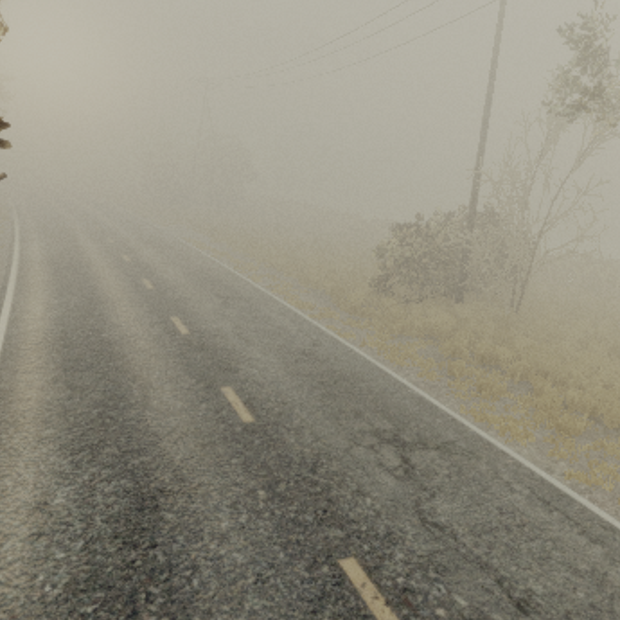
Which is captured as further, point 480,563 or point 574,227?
point 574,227

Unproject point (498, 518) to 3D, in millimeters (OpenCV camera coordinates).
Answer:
(2361, 2497, 7375)

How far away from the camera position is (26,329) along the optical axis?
1399 centimetres

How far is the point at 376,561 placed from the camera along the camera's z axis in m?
6.49

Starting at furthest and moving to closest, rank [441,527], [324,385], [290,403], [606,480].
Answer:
[324,385] > [290,403] > [606,480] > [441,527]

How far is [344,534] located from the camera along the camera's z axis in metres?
6.91

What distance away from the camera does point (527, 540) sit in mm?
6975

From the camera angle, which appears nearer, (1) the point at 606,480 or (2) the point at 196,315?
(1) the point at 606,480

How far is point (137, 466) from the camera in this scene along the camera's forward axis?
8.26m

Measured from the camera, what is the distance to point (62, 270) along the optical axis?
809 inches

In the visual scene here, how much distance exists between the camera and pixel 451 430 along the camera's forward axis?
9890 millimetres

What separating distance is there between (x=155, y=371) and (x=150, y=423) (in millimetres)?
2277

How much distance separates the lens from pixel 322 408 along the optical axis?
10.3 metres

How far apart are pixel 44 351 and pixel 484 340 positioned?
10.2 m

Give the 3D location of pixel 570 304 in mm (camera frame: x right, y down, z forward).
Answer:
(10247, -240, 21709)

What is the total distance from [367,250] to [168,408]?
78.5 ft

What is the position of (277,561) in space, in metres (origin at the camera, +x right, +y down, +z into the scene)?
(-0.26, 2.47, 6.47)

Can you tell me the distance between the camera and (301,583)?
6.17 m

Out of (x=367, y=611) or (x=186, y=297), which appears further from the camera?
(x=186, y=297)

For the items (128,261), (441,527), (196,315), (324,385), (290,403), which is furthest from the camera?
(128,261)

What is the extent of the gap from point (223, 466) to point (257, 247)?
21.1 m
